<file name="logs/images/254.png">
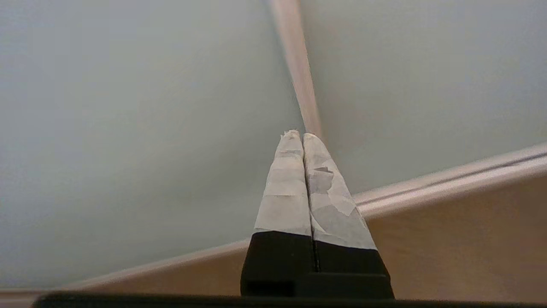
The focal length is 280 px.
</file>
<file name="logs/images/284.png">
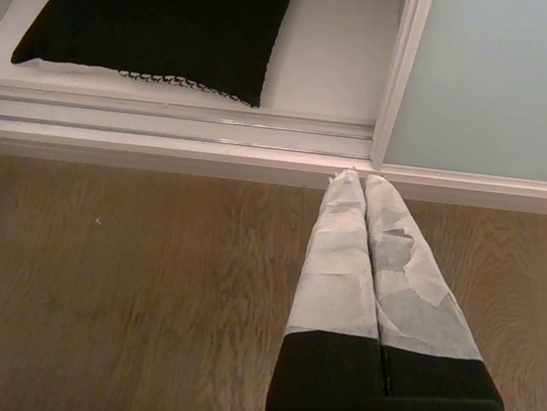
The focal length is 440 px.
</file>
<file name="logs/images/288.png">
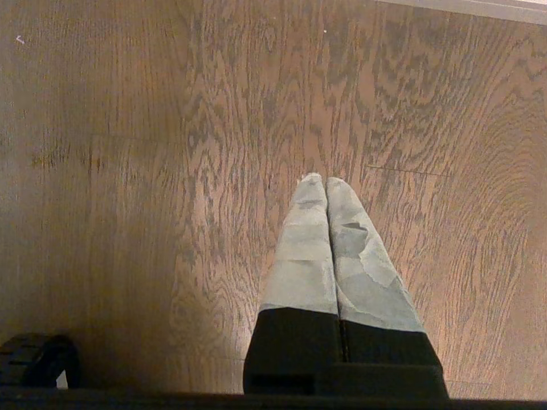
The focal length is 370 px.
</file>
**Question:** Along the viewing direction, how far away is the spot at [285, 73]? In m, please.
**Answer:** 0.501 m

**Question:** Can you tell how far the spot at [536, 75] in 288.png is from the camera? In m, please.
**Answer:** 0.495 m

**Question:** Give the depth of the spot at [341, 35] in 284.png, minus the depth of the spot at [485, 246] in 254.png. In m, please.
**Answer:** 0.148 m

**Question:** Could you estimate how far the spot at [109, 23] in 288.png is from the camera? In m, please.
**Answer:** 0.495 m

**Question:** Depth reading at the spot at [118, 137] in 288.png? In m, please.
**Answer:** 0.520 m

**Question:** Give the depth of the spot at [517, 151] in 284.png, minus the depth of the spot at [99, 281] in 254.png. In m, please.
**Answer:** -0.126 m

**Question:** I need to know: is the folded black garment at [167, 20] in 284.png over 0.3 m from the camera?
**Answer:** yes

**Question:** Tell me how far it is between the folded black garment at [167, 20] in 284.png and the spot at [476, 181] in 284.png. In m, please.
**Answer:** 0.590 m

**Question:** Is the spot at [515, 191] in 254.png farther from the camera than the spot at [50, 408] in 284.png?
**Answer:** yes

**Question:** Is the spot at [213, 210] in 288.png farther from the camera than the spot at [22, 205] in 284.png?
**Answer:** no

